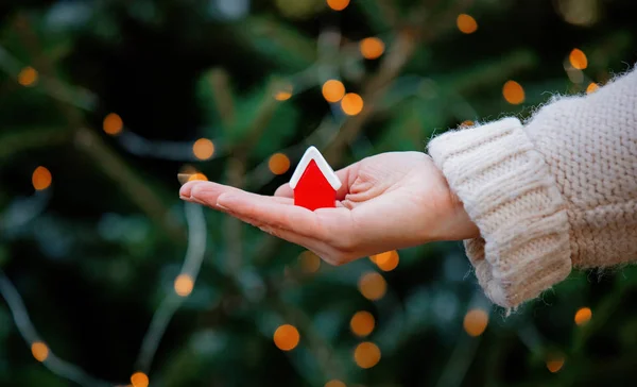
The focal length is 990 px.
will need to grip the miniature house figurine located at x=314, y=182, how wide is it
Close to 3.1 cm.
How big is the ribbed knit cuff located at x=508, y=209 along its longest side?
Approximately 10.1 cm.
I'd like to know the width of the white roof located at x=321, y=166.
2.8 cm
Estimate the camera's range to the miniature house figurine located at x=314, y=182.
62.0 cm or so.
